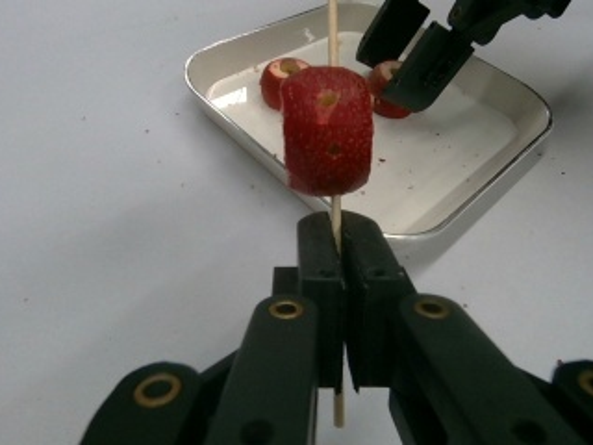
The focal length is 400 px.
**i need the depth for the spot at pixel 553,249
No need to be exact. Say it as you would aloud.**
Eighteen centimetres

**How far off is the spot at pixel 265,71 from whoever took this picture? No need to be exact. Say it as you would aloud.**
Twenty centimetres

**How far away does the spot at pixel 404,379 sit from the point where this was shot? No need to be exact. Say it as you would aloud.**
Seven centimetres

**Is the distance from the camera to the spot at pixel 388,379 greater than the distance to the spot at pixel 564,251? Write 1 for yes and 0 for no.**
0

